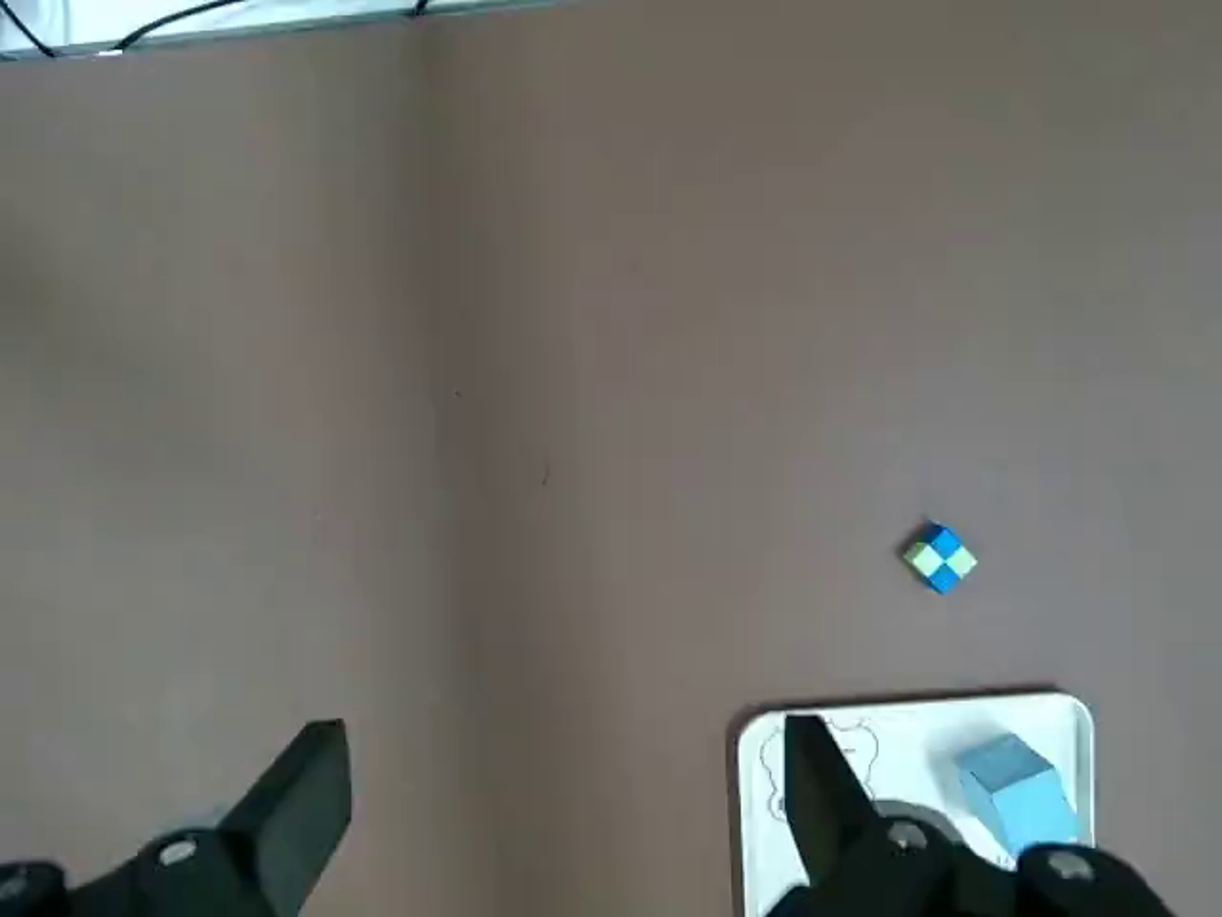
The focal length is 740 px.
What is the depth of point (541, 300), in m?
0.61
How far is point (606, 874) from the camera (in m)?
0.64
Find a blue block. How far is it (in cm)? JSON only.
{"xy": [1012, 788], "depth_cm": 57.9}
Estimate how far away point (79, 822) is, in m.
0.63
